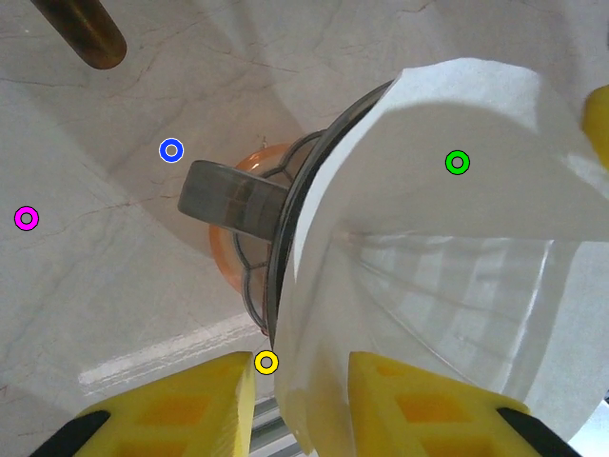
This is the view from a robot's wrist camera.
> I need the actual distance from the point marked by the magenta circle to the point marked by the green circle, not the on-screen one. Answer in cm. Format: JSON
{"value_cm": 21.3}
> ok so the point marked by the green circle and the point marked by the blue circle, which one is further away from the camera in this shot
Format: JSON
{"value": "point marked by the blue circle"}
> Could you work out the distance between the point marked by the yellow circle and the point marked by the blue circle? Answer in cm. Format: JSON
{"value_cm": 15.1}
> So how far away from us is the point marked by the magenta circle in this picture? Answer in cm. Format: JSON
{"value_cm": 19.8}
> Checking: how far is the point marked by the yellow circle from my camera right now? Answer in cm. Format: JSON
{"value_cm": 25.4}
